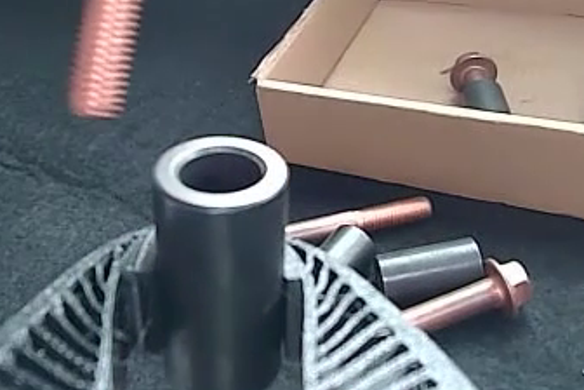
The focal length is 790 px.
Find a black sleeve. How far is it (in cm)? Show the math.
Pixel: (219, 230)
Endpoints: (155, 268), (282, 268)
Span in the image = 282 - 155 = 127 px
True span ≈ 1.9 cm
Depth = focal length * true span / span in the image = 790 * 1.9 / 127 = 11.8 cm
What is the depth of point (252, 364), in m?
0.125
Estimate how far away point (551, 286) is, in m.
0.279
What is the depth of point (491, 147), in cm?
29.1
